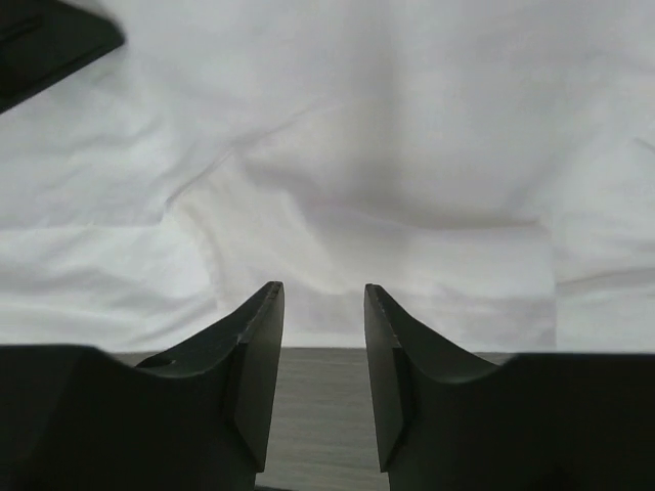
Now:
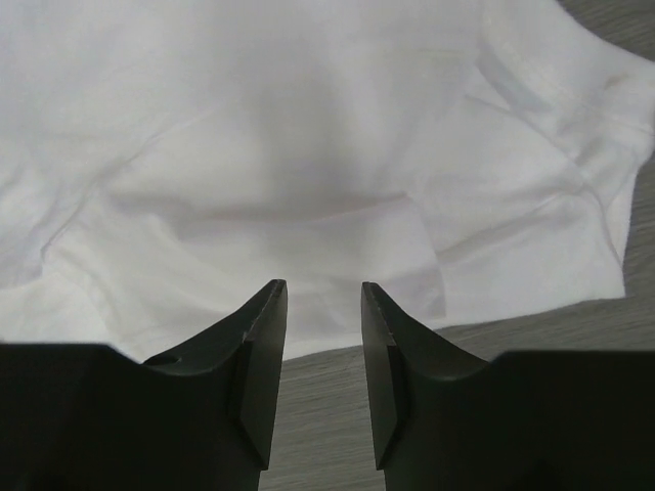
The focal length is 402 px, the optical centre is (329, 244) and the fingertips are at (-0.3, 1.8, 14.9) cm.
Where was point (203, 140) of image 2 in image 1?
[343, 127]
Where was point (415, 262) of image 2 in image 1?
[532, 290]
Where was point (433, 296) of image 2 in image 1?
[544, 326]
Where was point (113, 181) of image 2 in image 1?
[251, 150]
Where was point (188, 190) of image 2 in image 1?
[320, 173]
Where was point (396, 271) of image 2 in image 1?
[510, 295]
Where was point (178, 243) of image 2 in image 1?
[300, 222]
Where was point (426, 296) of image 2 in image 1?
[536, 325]
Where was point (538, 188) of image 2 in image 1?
out of view
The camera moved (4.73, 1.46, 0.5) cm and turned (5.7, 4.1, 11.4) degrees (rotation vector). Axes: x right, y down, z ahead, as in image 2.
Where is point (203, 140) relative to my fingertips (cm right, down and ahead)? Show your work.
Same point in image 1: (343, 127)
Lens distortion: small
Without the rotation = (343, 127) rotated by (-5.7, -4.1, -11.4) degrees = (295, 171)
Disparity in x = 295 - 203 = 92 px
Pixels from centre = 295 - 329 = -34 px
Depth = (focal length * move right - pixels from centre * move ahead) / disparity = (402 * 4.73 - (-34) * 0.5) / 92 = (1901.46 - (-17)) / 92 = 1918.46 / 92 = 20.9 cm
Right of the camera = (x - centre x) * depth / focal length = (203 - 329) * 20.9 / 402 = -6.6 cm
Down from the camera = (y - centre y) * depth / focal length = (140 - 244) * 20.9 / 402 = -5.4 cm
Offset = (right, down, depth) - fingertips = (-6.6, -5.4, 20.9) - (-0.3, 1.8, 14.9) = (-6.3, -7.2, 6.0) cm
Would closing now pinch that exact spot? no
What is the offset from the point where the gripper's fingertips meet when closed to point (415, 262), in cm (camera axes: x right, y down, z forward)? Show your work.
Same point in image 1: (532, 290)
Lens distortion: small
Without the rotation = (532, 290) rotated by (-5.7, -4.1, -11.4) degrees = (508, 291)
Disparity in x = 508 - 415 = 93 px
Pixels from centre = 508 - 329 = 179 px
Depth = (focal length * move right - pixels from centre * move ahead) / disparity = (402 * 4.73 - 179 * 0.5) / 93 = (1901.46 - 89.5) / 93 = 1811.96 / 93 = 19.5 cm
Right of the camera = (x - centre x) * depth / focal length = (415 - 329) * 19.5 / 402 = 4.2 cm
Down from the camera = (y - centre y) * depth / focal length = (262 - 244) * 19.5 / 402 = 0.9 cm
Offset = (right, down, depth) - fingertips = (4.2, 0.9, 19.5) - (-0.3, 1.8, 14.9) = (4.5, -0.9, 4.6) cm
Would closing now pinch that exact spot? no
